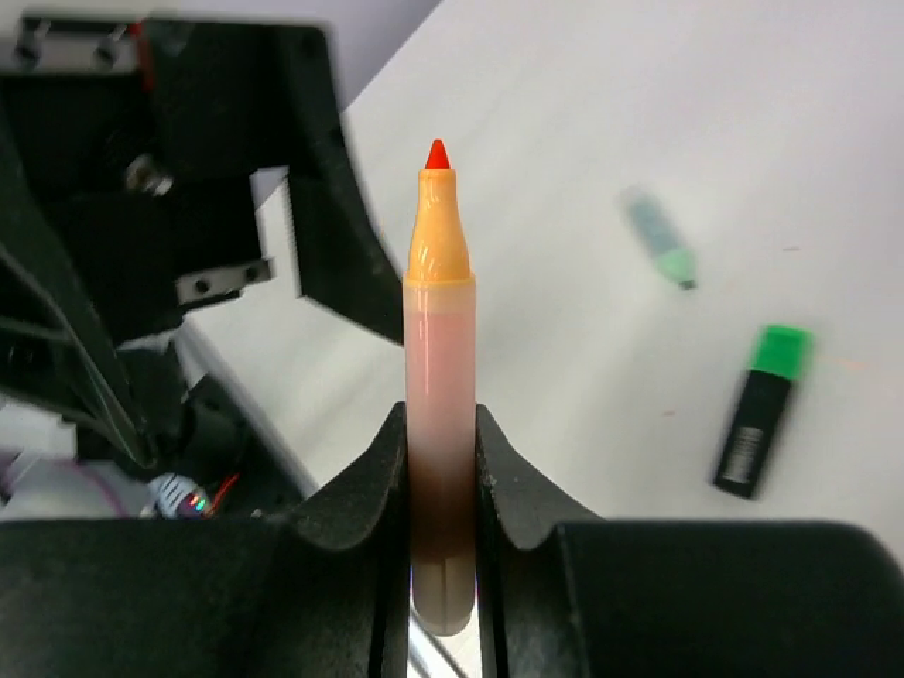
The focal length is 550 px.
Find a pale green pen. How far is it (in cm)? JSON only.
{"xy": [647, 218], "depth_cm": 41.6}
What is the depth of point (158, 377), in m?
0.414
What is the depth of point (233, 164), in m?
0.196
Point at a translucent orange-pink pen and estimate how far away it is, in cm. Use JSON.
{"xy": [441, 293], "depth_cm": 10.1}
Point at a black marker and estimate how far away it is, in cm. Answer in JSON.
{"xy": [783, 349], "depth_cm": 32.2}
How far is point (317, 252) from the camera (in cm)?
20.5
